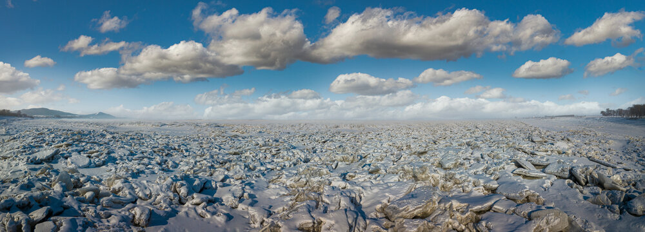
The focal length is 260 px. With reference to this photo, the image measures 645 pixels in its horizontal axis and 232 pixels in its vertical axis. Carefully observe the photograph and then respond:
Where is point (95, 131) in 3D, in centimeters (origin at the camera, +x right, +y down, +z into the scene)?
(-1265, 88, 1466)

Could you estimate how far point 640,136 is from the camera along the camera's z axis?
14.0 m

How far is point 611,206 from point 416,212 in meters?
3.20

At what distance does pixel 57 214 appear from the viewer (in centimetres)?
422

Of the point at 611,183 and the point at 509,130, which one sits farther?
the point at 509,130

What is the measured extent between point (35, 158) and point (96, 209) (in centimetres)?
472

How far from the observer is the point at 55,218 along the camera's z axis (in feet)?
12.9

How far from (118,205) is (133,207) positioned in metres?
0.31

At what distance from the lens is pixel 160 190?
18.3 ft

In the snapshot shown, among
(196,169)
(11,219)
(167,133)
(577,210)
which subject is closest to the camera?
(11,219)

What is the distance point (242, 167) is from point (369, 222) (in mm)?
4538

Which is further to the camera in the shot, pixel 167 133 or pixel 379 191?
pixel 167 133

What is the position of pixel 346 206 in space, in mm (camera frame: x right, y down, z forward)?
(483, 1808, 5258)

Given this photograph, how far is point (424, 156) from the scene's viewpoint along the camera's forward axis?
8.95 m

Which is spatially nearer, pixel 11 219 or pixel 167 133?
pixel 11 219

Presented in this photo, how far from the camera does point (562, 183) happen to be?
559cm

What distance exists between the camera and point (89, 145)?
9.37 meters

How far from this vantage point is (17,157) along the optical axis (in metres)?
7.36

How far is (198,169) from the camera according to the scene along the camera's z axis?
7570 mm

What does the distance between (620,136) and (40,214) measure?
75.7 feet

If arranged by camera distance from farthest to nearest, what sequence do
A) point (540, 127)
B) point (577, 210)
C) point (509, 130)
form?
point (540, 127) → point (509, 130) → point (577, 210)

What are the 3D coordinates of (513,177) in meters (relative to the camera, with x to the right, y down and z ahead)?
(4.46, 1.44, 6.15)

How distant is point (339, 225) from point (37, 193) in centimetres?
519
